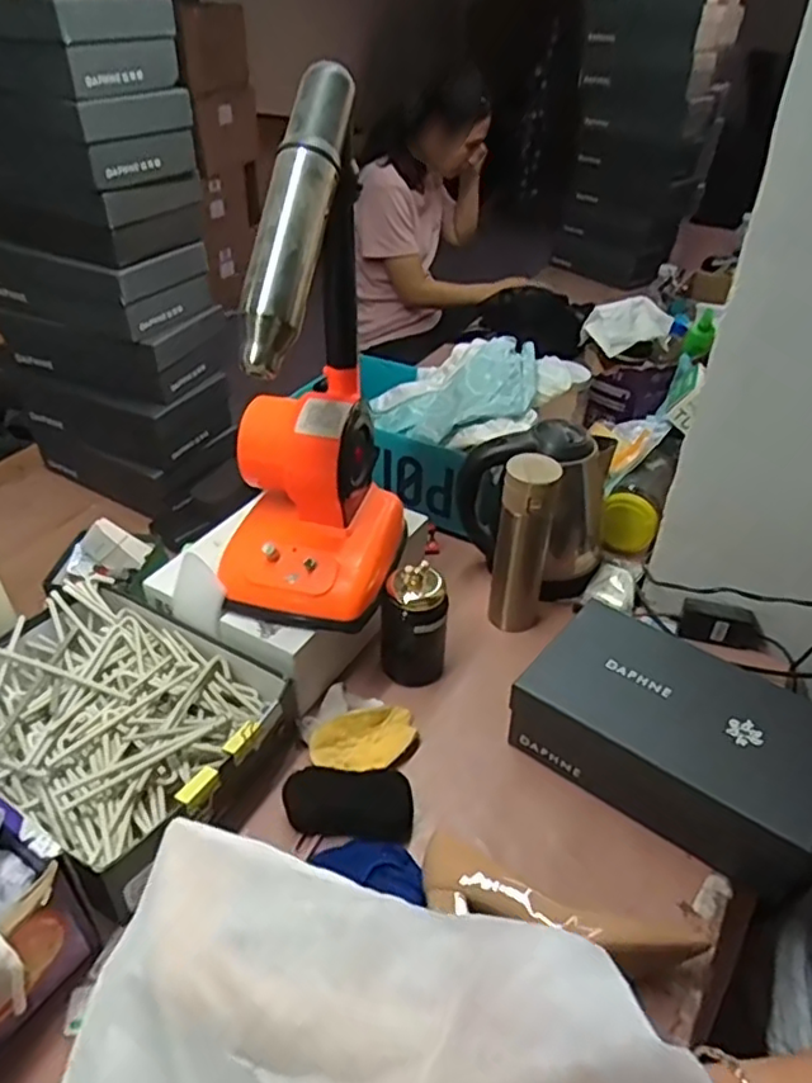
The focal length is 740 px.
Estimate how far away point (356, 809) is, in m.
0.728
